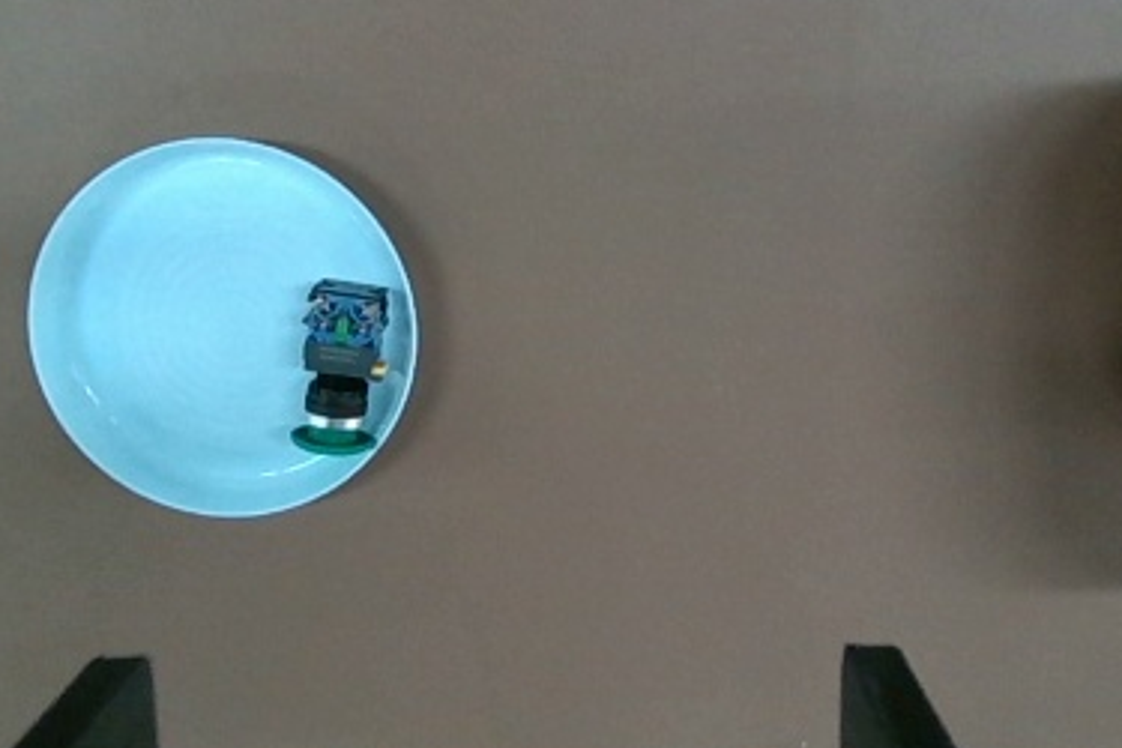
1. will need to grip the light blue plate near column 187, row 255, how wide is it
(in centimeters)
18 centimeters
